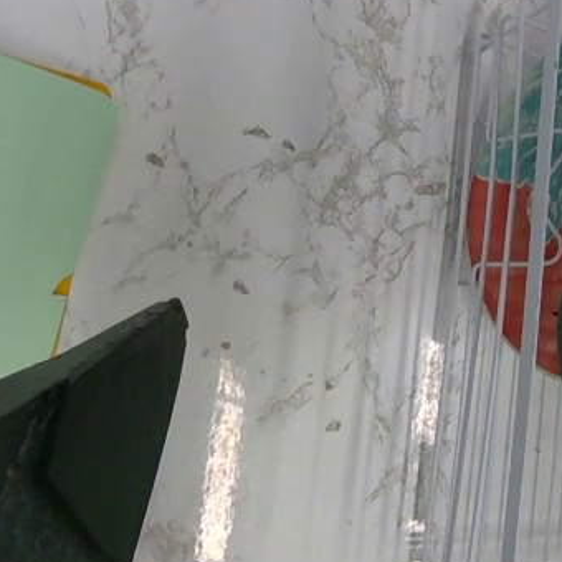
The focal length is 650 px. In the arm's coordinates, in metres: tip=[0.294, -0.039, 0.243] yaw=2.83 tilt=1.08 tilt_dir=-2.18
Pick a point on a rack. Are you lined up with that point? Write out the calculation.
Rack: at (509, 554)
Where the gripper would land if lowered straight down: (166, 310)
Gap right in the picture ~ 0.152 m
Gap up in the picture ~ -0.122 m
Picture right, in the arm's axes = (cos(yaw), sin(yaw)) = (cos(2.83), sin(2.83)) = (-0.952, 0.307)
Picture up, in the arm's axes = (-sin(yaw), cos(yaw)) = (-0.307, -0.952)
Move = gap right * picture right + gap up * picture up = 0.152 * (-0.952, 0.307) + (-0.122) * (-0.307, -0.952) = (-0.107, 0.163) m
New position = tip + move = (0.294, -0.039) + (-0.107, 0.163) = (0.187, 0.124) m
Distance to move = sqrt((-0.107)**2 + 0.163**2) = 0.195 m
Lined up (within 0.02 m)? 0.195 >= 0.02, so no
